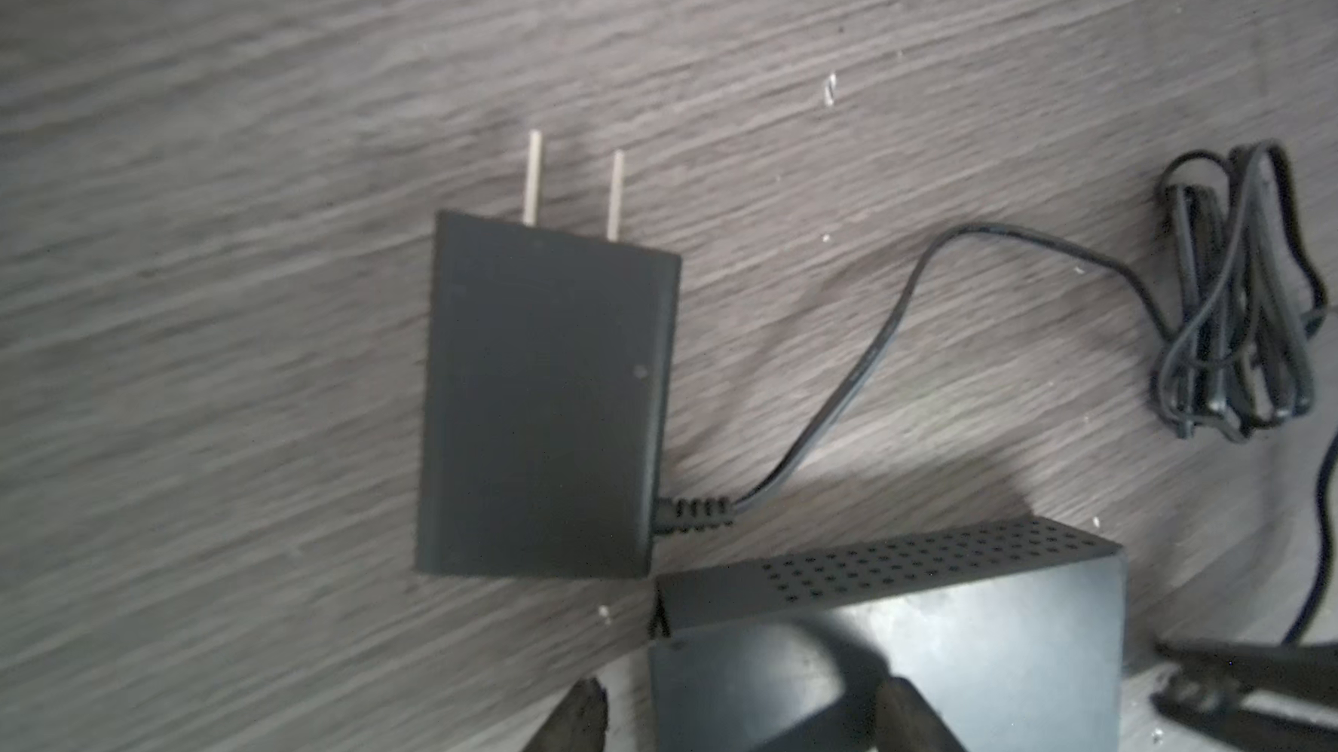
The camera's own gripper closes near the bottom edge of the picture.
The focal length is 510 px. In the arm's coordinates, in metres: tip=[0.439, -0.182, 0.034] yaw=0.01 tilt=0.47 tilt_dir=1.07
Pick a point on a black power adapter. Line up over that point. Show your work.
Black power adapter: pixel (550, 331)
Going straight down, the gripper lands at: (731, 715)
Gap right in the image ≈ -0.029 m
Gap up in the image ≈ 0.064 m
Image right, in the arm's axes = (cos(yaw), sin(yaw)) = (cos(0.01), sin(0.01)) = (1.000, 0.010)
Image up, in the arm's axes = (-sin(yaw), cos(yaw)) = (-0.010, 1.000)
Move = gap right × image right + gap up × image up = -0.029 × (1.000, 0.010) + 0.064 × (-0.010, 1.000) = (-0.030, 0.064) m
Goal = tip + move = (0.439, -0.182) + (-0.030, 0.064) = (0.409, -0.118) m
Length of the move = √((-0.030)² + 0.064²) = 0.071 m
Already lined up (within 0.02 m)? 0.071 ≥ 0.02, so no
